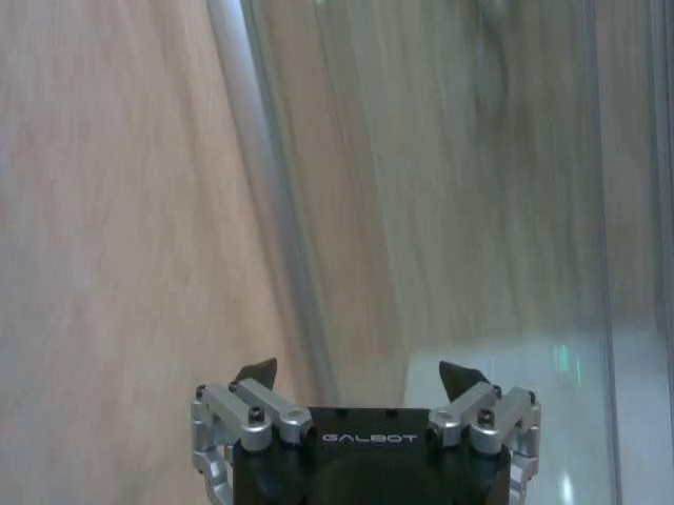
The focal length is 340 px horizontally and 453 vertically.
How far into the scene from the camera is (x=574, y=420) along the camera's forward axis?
422mm

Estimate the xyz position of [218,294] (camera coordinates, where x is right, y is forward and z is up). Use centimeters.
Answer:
(-13.4, 36.0, -2.7)

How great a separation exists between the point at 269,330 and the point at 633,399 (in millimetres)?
434

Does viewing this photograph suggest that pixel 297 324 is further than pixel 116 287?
Yes

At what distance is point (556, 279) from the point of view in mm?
407

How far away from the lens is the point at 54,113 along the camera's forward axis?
225 millimetres

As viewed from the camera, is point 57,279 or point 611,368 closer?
point 57,279

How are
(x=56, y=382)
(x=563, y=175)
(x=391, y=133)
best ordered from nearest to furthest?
1. (x=56, y=382)
2. (x=563, y=175)
3. (x=391, y=133)

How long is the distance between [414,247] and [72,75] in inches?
15.27

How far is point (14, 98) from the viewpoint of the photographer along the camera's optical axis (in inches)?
8.07

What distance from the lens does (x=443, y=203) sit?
470mm

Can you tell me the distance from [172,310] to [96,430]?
0.090m

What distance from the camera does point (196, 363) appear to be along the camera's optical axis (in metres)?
0.320

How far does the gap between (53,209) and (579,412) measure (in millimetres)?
536

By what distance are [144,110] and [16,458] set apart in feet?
0.685

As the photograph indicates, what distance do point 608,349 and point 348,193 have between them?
33.2 cm

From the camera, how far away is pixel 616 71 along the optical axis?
351 millimetres

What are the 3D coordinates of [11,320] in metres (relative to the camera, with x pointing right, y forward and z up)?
(-0.189, 0.192, -0.025)

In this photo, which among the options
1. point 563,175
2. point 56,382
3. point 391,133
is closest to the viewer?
point 56,382

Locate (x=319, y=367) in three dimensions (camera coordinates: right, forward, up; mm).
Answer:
(-36, 469, -110)

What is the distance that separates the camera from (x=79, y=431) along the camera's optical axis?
0.718 ft

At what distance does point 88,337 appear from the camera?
0.758 feet

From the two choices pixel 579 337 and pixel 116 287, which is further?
pixel 579 337
